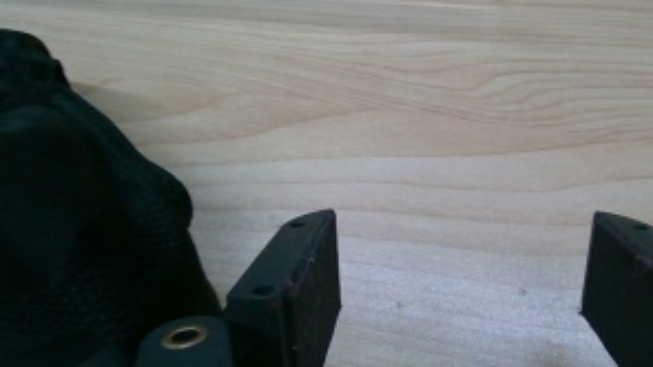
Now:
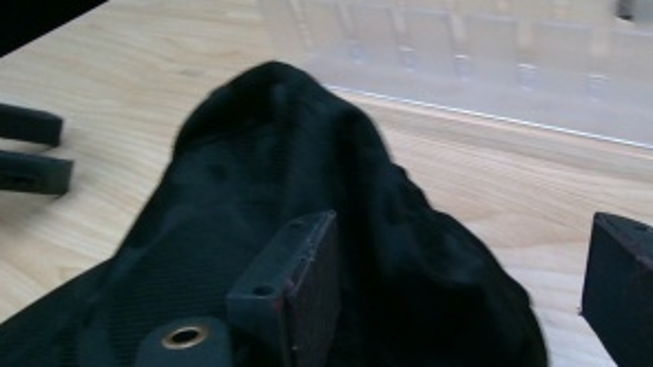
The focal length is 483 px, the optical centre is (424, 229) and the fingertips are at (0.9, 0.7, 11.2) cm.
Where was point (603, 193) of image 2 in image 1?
[364, 53]
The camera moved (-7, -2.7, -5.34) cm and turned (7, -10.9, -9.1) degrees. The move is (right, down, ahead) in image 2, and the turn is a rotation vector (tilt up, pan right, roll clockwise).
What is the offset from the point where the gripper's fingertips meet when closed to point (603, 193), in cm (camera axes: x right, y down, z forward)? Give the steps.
In image 1: (364, 53)
Lens distortion: small
With the camera's turn undone = (364, 53) rotated by (-7, 10.9, 9.1) degrees = (479, 118)
Disparity in x = 479 - 603 = -124 px
Pixels from centre = 479 - 424 = 55 px
Depth = (focal length * move right - pixels from centre * move ahead) / disparity = (483 * (-7) - 55 * (-5.34)) / (-124) = (-3381 - (-293.7)) / (-124) = -3087.3 / (-124) = 24.9 cm
Right of the camera = (x - centre x) * depth / focal length = (603 - 424) * 24.9 / 483 = 9.2 cm
Down from the camera = (y - centre y) * depth / focal length = (193 - 229) * 24.9 / 483 = -1.9 cm
From the fingertips = (right, down, depth) - fingertips = (9.2, -1.9, 24.9) - (0.9, 0.7, 11.2) = (8.3, -2.6, 13.7) cm
Would closing now pinch that exact spot? no
